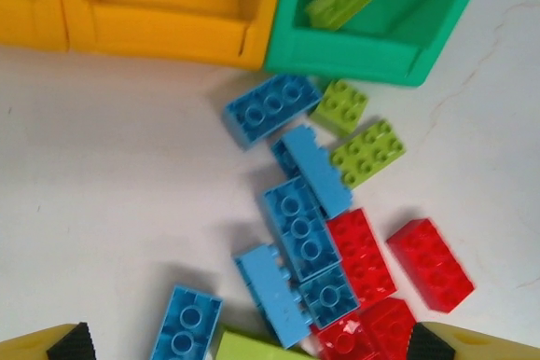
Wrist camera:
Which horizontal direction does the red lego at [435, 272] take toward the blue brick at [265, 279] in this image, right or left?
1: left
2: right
1
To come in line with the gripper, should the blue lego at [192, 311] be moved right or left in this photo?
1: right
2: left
1
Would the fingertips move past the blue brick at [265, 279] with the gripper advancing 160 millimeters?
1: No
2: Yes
2
